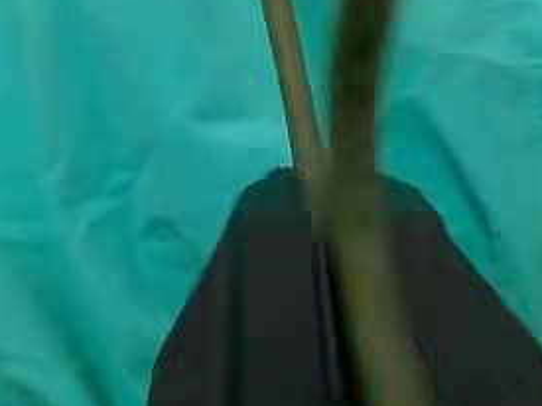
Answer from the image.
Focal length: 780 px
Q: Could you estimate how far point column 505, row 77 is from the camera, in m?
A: ~0.167 meters.
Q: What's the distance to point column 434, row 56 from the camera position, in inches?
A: ~6.6 inches.
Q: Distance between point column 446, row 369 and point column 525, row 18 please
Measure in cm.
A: ~12.7 centimeters.
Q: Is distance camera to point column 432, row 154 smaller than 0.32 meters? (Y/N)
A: Y.
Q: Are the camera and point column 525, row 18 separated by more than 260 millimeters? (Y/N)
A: N.
